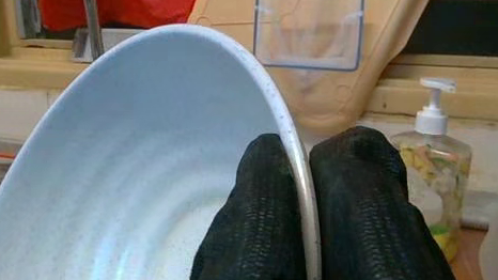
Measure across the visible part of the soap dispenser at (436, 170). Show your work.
True size: about 14.9 cm
Opposite edges: (422, 109), (456, 251)
Size in the image = sqrt((456 - 422)^2 + (251 - 109)^2) = 146 px
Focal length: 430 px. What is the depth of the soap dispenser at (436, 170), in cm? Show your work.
Depth = focal length * true size / size in the image = 430 * 14.9 / 146 = 43.9 cm
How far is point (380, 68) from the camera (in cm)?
53.7
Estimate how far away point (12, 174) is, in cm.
18.5
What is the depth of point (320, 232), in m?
0.070
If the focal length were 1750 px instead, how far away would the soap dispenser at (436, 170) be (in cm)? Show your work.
Depth = focal length * true size / size in the image = 1750 * 14.9 / 146 = 178.6 cm
